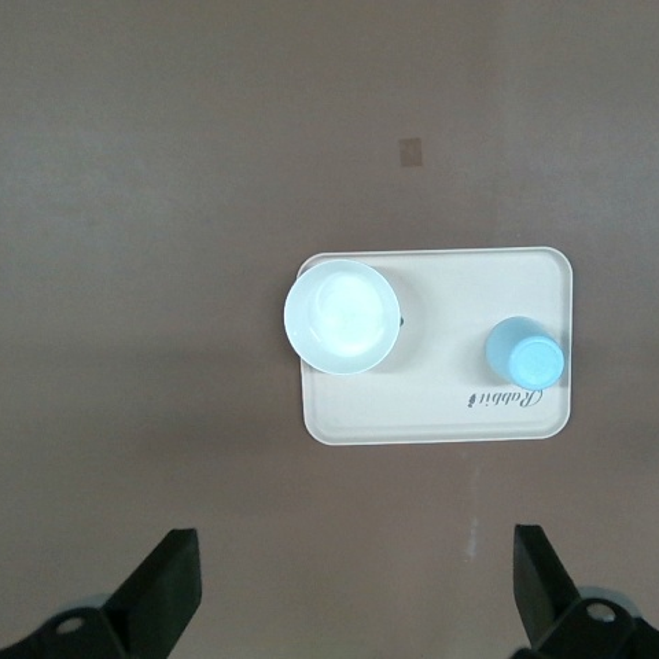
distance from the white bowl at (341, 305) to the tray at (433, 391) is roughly 14.6 cm
